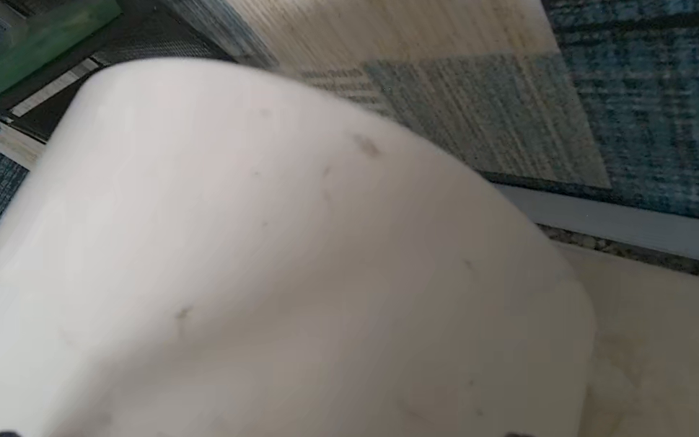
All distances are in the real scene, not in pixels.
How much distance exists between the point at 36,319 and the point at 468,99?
0.27m

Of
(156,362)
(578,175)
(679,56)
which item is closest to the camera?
(156,362)

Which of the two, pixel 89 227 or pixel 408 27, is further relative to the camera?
pixel 408 27

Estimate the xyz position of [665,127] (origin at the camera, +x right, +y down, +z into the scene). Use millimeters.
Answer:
(146, -41, 260)

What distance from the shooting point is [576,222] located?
334 millimetres

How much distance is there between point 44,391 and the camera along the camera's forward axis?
0.10 metres

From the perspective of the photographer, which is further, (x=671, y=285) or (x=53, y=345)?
(x=671, y=285)

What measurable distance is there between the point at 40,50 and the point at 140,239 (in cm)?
31.0

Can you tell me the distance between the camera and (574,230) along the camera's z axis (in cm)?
33.1

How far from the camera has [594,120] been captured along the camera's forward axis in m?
0.28

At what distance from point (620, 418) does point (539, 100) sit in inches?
6.02

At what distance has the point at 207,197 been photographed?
0.346 ft

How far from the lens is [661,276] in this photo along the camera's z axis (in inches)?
11.19

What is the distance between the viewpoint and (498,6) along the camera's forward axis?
239 mm

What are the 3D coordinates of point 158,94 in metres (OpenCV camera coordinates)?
(-0.048, -0.029, 0.113)

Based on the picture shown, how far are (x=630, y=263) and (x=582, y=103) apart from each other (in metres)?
0.09

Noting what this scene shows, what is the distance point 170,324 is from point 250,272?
0.77 inches

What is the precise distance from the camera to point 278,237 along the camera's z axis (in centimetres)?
10.5

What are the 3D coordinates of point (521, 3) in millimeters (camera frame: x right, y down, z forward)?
(75, -91, 231)

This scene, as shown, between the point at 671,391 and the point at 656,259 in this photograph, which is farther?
the point at 656,259

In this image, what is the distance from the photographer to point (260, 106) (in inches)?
4.29

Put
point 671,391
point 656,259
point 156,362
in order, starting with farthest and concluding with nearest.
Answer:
point 656,259 → point 671,391 → point 156,362

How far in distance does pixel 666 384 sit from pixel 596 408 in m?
0.03
